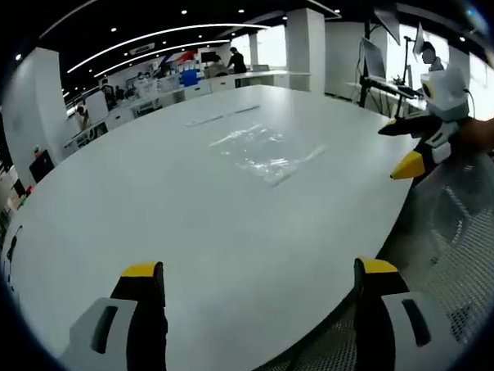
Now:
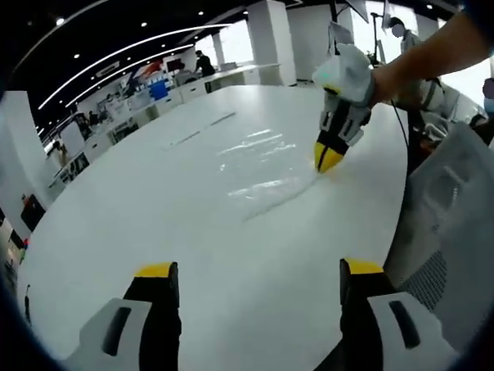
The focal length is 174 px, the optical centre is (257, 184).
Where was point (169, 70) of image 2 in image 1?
[202, 60]
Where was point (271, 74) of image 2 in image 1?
[301, 83]
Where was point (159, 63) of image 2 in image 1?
[194, 53]
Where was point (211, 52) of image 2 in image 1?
[246, 51]
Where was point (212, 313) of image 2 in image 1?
[195, 267]
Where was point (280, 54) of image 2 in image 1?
[312, 64]
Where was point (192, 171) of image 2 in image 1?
[209, 147]
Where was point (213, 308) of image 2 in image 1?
[198, 262]
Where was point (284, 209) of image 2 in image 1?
[287, 187]
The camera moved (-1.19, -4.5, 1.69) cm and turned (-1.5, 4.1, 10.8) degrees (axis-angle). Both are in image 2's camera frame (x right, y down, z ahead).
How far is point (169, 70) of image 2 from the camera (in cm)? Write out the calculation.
Same point in image 1: (202, 60)
Lens distortion: too large to triangulate
Estimated depth ≈ 354.0 cm
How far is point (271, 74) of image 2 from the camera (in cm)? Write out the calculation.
Same point in image 1: (301, 83)
Lens distortion: too large to triangulate
Estimated depth ≈ 359.5 cm
